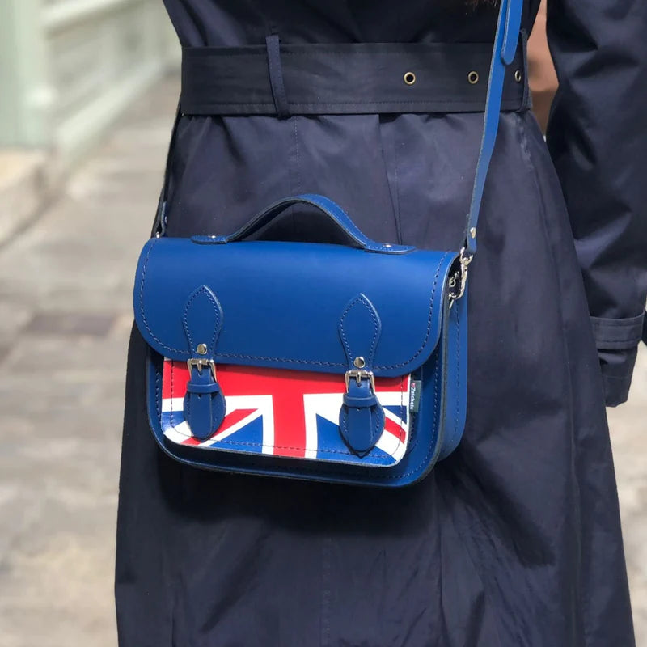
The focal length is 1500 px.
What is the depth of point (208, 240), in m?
1.150
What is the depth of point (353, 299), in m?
1.108
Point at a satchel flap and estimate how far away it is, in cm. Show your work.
Pixel: (289, 303)
Opposite edges: (134, 296), (442, 310)
Size in the image = √((442 − 134)² + (310 − 296)²) = 308 px
True size ≈ 23.1 cm
Distance = focal length × true size / size in the image = 1500 × 23.1 / 308 = 112.5 cm
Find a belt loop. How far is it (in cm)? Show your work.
Pixel: (276, 76)
Opposite edges: (271, 35), (283, 118)
Size in the image = √((283 − 271)² + (118 − 35)²) = 84 px
True size ≈ 6.4 cm
Distance = focal length × true size / size in the image = 1500 × 6.4 / 84 = 114.3 cm
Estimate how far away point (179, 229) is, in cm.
120.5
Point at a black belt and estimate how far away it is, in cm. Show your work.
Pixel: (346, 80)
Opposite edges: (183, 80), (526, 78)
Size in the image = √((526 − 183)² + (80 − 78)²) = 343 px
True size ≈ 26.0 cm
Distance = focal length × true size / size in the image = 1500 × 26.0 / 343 = 113.7 cm
